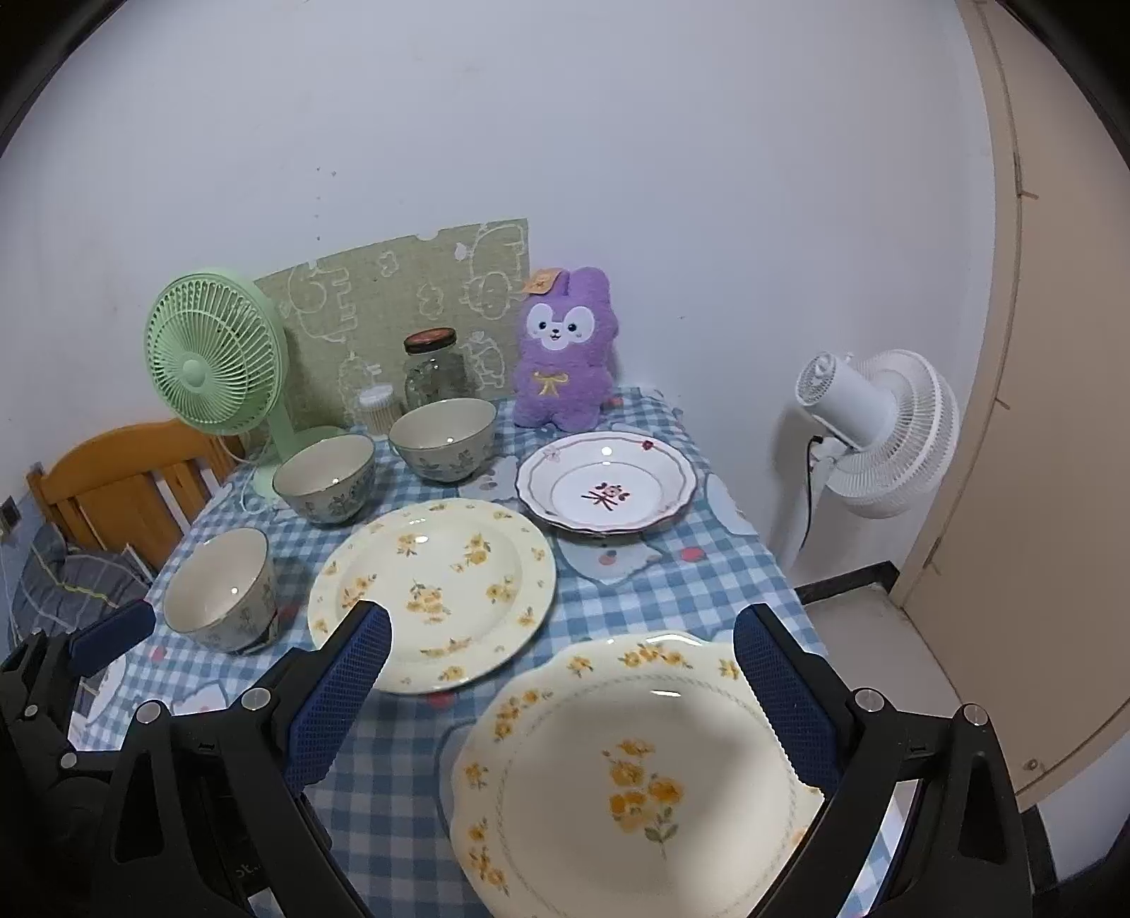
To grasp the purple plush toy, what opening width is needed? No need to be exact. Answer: 0.12 m.
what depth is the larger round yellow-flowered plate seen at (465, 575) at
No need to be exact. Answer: 0.37 m.
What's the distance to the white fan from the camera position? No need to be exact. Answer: 0.52 m.
